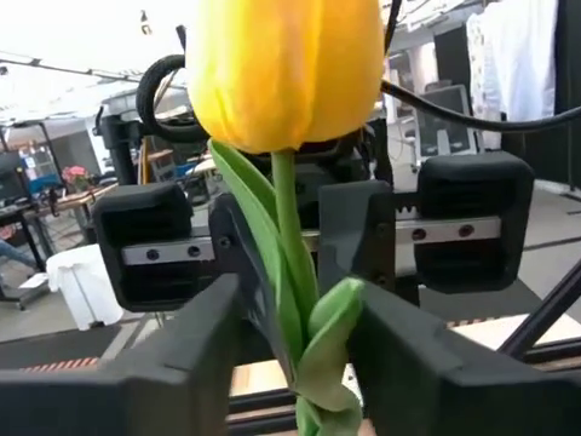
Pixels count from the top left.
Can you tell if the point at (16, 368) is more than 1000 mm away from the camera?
Yes
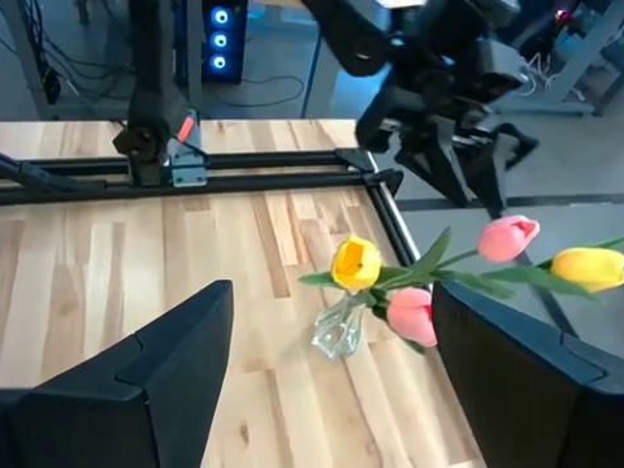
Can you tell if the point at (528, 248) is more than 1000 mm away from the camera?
Yes
